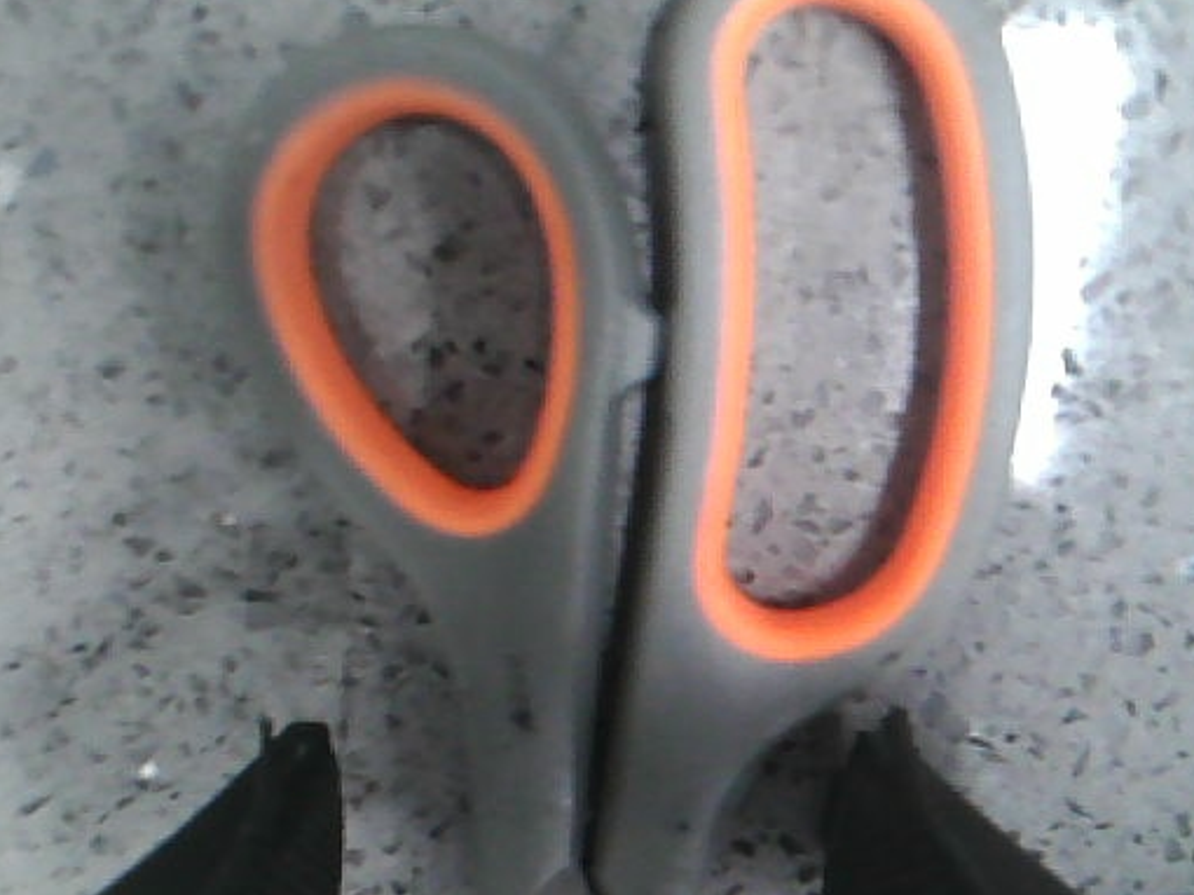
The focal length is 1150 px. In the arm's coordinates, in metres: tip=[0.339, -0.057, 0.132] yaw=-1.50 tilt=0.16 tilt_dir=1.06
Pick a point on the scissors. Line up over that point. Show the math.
Scissors: at (628, 687)
Going straight down, the gripper lands at: (593, 786)
Offset right in the image ~ 0.003 m
Offset up in the image ~ 0.011 m
Image right, in the arm's axes = (cos(yaw), sin(yaw)) = (cos(-1.50), sin(-1.50)) = (0.071, -0.997)
Image up, in the arm's axes = (-sin(yaw), cos(yaw)) = (0.997, 0.071)
Move = offset right * image right + offset up * image up = 0.003 * (0.071, -0.997) + 0.011 * (0.997, 0.071) = (0.011, -0.002) m
Target = tip + move = (0.339, -0.057) + (0.011, -0.002) = (0.350, -0.059) m
Length of the move = sqrt(0.011**2 + (-0.002)**2) = 0.011 m
Lined up already (within 0.02 m)? 0.011 < 0.02, so yes
